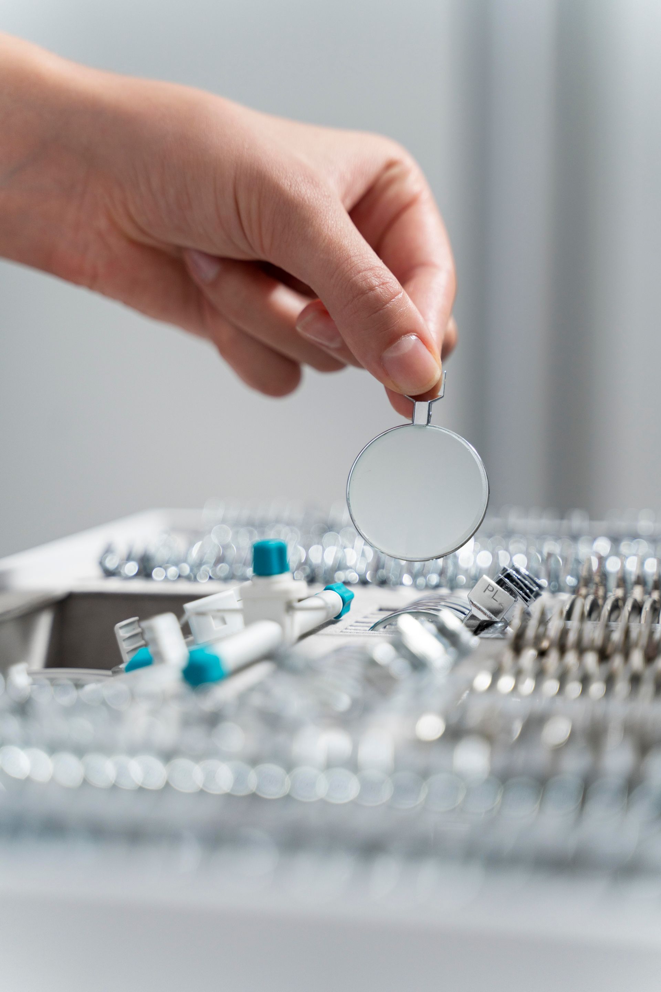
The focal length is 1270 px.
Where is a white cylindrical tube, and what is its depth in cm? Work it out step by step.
Location: (233, 653)
Edges: (183, 676), (281, 628)
Size in pixels = √((281 − 183)² + (676 − 628)²) = 109 px
Real size ≈ 2.8 cm
Depth = focal length × real size ÷ size in pixels = 1270 × 2.8 ÷ 109 = 32.6 cm
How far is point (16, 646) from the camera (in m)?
0.456
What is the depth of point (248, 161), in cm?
46.9
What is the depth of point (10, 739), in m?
0.291
